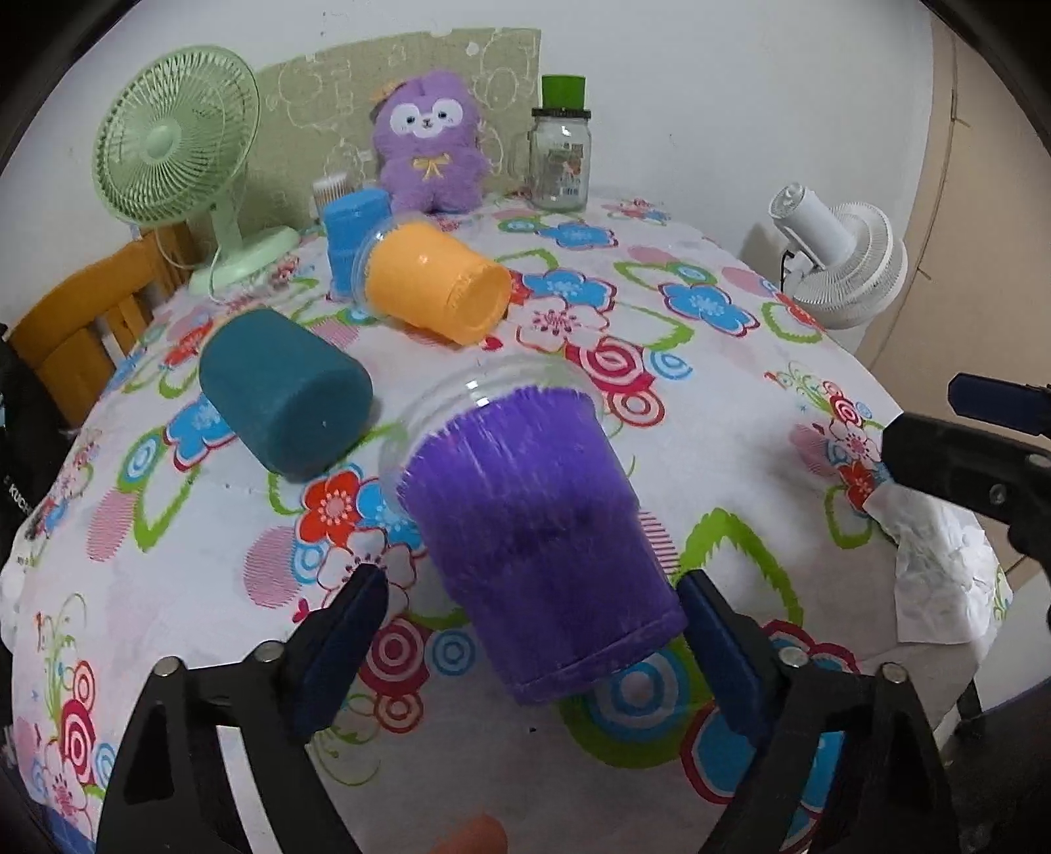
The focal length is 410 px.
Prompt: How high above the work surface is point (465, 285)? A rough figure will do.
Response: 0.04 metres.

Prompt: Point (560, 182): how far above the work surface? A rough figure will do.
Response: 0.04 metres.

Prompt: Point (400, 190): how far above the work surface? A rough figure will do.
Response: 0.04 metres.

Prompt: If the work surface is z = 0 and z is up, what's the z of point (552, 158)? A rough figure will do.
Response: 0.07 metres.

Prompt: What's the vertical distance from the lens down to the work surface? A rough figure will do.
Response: 0.14 metres.

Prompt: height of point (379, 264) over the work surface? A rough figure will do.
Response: 0.05 metres.

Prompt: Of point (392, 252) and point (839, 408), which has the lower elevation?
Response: Point (839, 408).

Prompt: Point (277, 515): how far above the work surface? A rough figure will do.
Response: 0.00 metres.

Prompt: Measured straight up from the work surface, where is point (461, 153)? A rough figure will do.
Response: 0.08 metres.

